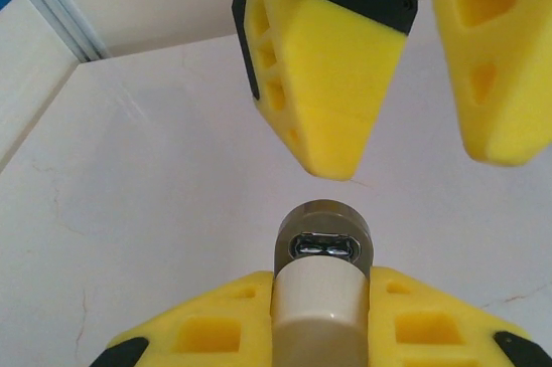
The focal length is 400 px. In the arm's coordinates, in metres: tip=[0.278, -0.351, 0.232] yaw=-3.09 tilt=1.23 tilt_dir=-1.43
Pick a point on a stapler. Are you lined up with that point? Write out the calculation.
Stapler: at (319, 318)
Where the gripper would land, going straight down: (321, 293)
Offset right in the picture ≈ 0.004 m
Offset up in the picture ≈ -0.012 m
Picture right, in the arm's axes = (cos(yaw), sin(yaw)) = (cos(-3.09), sin(-3.09)) = (-0.999, -0.052)
Picture up, in the arm's axes = (-sin(yaw), cos(yaw)) = (0.052, -0.999)
Move = offset right · picture right + offset up · picture up = 0.004 · (-0.999, -0.052) + (-0.012) · (0.052, -0.999) = (-0.005, 0.012) m
Goal = tip + move = (0.278, -0.351) + (-0.005, 0.012) = (0.273, -0.339) m
Length of the move = √((-0.005)² + 0.012²) = 0.013 m
Lined up (within 0.02 m)? 0.013 < 0.02, so yes
